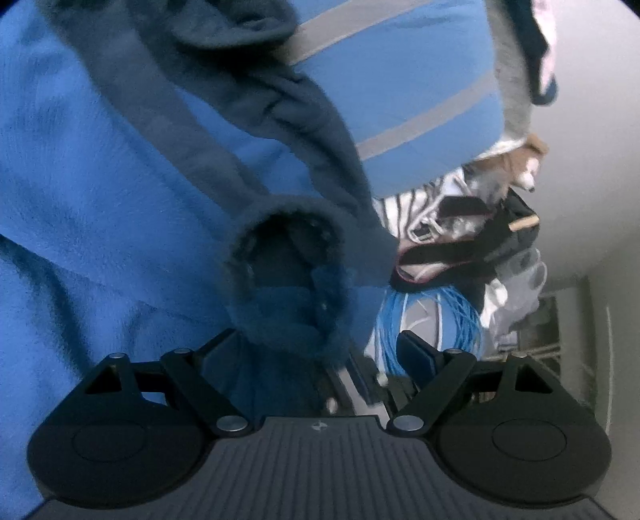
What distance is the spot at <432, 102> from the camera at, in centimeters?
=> The spot at <432, 102> sits about 36.2 centimeters away.
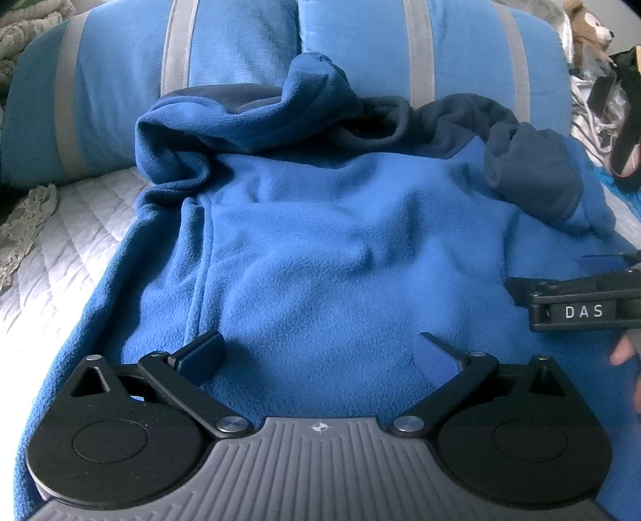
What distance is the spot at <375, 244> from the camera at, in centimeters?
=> The spot at <375, 244> sits about 17.7 centimeters away.
